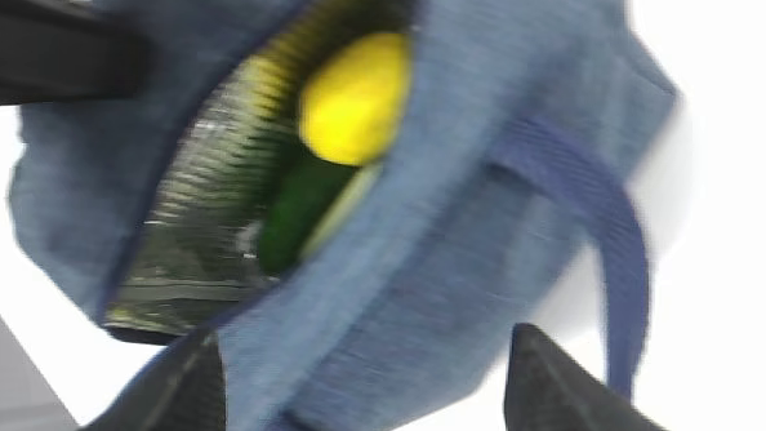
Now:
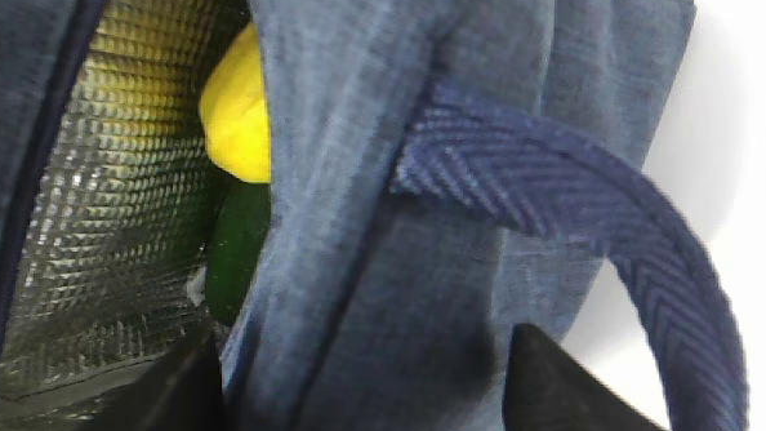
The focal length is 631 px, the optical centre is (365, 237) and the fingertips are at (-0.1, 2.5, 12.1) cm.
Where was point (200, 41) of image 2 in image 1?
[319, 48]
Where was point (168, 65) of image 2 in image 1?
[295, 59]
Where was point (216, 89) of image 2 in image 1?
[323, 85]
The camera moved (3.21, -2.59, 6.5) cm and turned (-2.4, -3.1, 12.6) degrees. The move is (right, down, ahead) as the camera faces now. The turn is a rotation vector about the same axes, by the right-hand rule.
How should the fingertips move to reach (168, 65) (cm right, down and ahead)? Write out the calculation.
In image 1: (295, 59)
Lens distortion: small
Corrected for the turn = (295, 59) rotated by (2.4, 3.1, -12.6) degrees = (288, 48)
Disparity in x = 288 - 168 = 120 px
Pixels from centre = 288 - 365 = -77 px
Depth = (focal length * move right - pixels from centre * move ahead) / disparity = (631 * 3.21 - (-77) * 6.5) / 120 = (2025.51 - (-500.5)) / 120 = 2526.01 / 120 = 21.1 cm
Right of the camera = (x - centre x) * depth / focal length = (168 - 365) * 21.1 / 631 = -6.6 cm
Down from the camera = (y - centre y) * depth / focal length = (65 - 237) * 21.1 / 631 = -5.8 cm
From the fingertips = (right, down, depth) - fingertips = (-6.6, -5.8, 21.1) - (-0.1, 2.5, 12.1) = (-6.5, -8.3, 9.0) cm
Is that point where the fingertips would close? no
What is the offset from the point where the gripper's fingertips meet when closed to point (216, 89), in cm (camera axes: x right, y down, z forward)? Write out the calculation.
In image 1: (323, 85)
Lens distortion: small
Corrected for the turn = (323, 85) rotated by (2.4, 3.1, -12.6) degrees = (321, 67)
Disparity in x = 321 - 216 = 105 px
Pixels from centre = 321 - 365 = -44 px
Depth = (focal length * move right - pixels from centre * move ahead) / disparity = (631 * 3.21 - (-44) * 6.5) / 105 = (2025.51 - (-286)) / 105 = 2311.51 / 105 = 22.0 cm
Right of the camera = (x - centre x) * depth / focal length = (216 - 365) * 22.0 / 631 = -5.2 cm
Down from the camera = (y - centre y) * depth / focal length = (89 - 237) * 22.0 / 631 = -5.2 cm
From the fingertips = (right, down, depth) - fingertips = (-5.2, -5.2, 22.0) - (-0.1, 2.5, 12.1) = (-5.1, -7.7, 9.9) cm
Is that point where the fingertips would close? no
